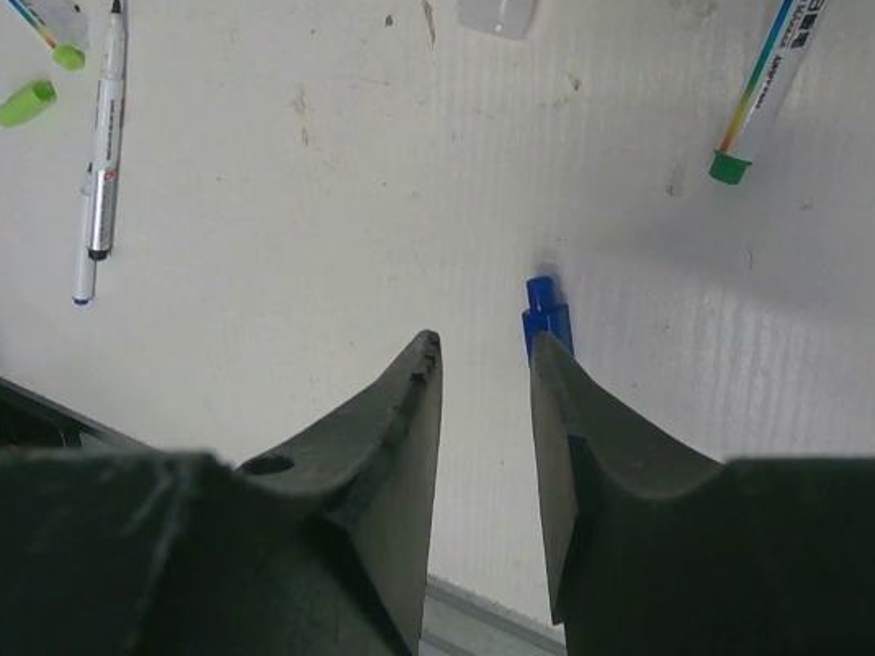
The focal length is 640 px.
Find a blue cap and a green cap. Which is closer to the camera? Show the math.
Blue cap: pixel (547, 316), depth ~ 20.8 cm
Green cap: pixel (35, 98), depth ~ 31.9 cm
Depths: 20.8 < 31.9
Answer: blue cap
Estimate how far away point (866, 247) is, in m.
0.17
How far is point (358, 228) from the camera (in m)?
0.25
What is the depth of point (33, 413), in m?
0.42
